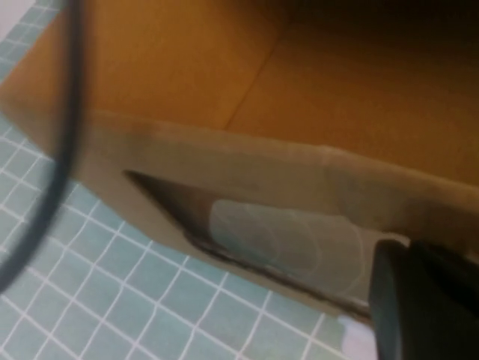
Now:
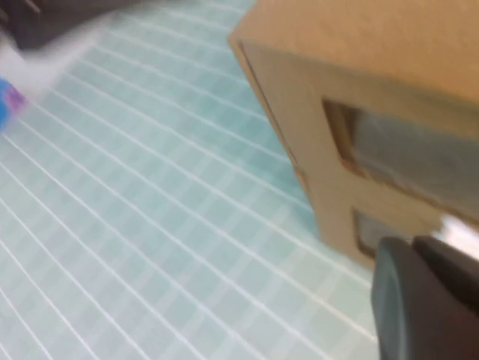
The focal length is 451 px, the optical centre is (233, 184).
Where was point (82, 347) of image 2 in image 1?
out of view
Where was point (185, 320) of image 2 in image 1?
[140, 321]
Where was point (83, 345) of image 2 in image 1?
out of view
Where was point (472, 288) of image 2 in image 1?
on the gripper
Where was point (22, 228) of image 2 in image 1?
out of view
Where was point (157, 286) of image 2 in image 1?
[105, 289]
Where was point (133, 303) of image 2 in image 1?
[79, 313]
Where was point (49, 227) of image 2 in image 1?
out of view
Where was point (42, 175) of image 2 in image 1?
out of view
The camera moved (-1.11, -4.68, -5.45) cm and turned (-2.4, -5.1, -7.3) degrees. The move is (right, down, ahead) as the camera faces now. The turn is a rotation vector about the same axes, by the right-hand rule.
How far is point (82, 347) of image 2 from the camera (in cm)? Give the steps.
In image 1: out of view, so can't triangulate
Estimated depth ≈ 52.6 cm
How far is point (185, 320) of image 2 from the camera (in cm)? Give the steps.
In image 1: (140, 321)
Lens distortion: small
With the camera's turn undone = (140, 321) rotated by (2.4, 5.1, 7.3) degrees = (167, 289)
Shift in y = 289 − 320 = -31 px
Pixels from centre = 289 − 184 = 105 px
Depth = (focal length × move down − pixels from centre × move ahead) / shift = (451 × (-4.68) − 105 × (-5.45)) / (-31) = (-2110.68 − (-572.25)) / (-31) = -1538.43 / (-31) = 49.6 cm
